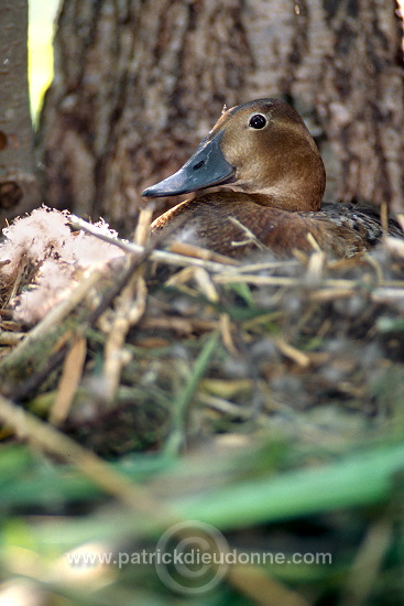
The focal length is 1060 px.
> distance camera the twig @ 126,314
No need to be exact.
0.52 m.
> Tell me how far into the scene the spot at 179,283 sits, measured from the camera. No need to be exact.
That's 0.54 m.
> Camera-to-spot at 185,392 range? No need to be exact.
0.49 m or so.
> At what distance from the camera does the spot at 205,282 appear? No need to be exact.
Roughly 0.53 m from the viewpoint.
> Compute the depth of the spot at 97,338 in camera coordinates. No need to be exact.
The camera is 0.51 m from the spot at 97,338.
